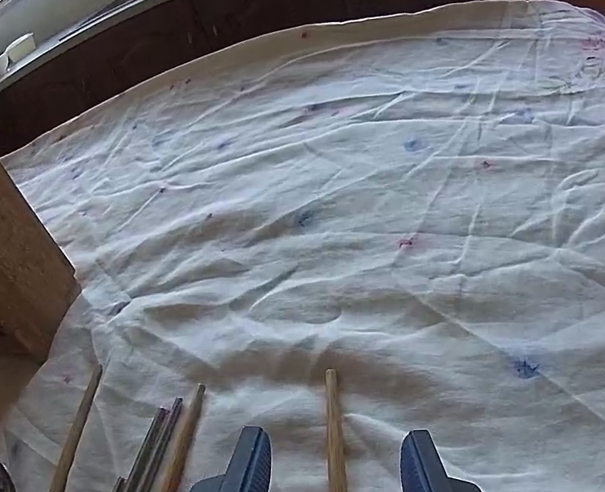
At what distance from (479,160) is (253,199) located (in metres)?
0.130

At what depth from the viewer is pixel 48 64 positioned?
1148mm

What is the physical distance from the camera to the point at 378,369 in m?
0.168

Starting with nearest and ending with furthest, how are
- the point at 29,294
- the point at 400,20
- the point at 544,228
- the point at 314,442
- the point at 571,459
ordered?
the point at 571,459 → the point at 314,442 → the point at 544,228 → the point at 29,294 → the point at 400,20

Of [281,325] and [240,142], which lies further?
[240,142]

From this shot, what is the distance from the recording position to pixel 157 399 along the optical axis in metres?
0.193

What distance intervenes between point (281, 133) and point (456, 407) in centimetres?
23.1

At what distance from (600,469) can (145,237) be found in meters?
0.270

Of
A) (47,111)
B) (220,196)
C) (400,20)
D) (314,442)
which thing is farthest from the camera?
(47,111)

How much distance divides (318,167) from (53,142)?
37.3 cm

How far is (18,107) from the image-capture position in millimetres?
1242

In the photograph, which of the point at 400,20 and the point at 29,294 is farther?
the point at 400,20

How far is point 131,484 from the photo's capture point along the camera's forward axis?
0.539 feet

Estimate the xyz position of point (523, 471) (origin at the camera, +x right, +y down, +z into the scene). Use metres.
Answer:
(0.070, 0.069, 0.124)

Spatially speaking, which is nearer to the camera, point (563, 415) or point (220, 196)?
point (563, 415)

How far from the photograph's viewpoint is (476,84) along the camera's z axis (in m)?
0.300

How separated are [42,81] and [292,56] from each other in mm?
1146

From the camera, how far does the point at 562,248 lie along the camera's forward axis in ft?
0.594

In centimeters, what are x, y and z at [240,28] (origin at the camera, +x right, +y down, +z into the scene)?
(-16.1, -55.4, 109.2)

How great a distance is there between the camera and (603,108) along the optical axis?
0.244 metres

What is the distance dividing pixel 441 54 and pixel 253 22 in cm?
86.9

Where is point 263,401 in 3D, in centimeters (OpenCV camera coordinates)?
(-1.6, 6.0, 17.5)

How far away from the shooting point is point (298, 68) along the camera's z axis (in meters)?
0.389
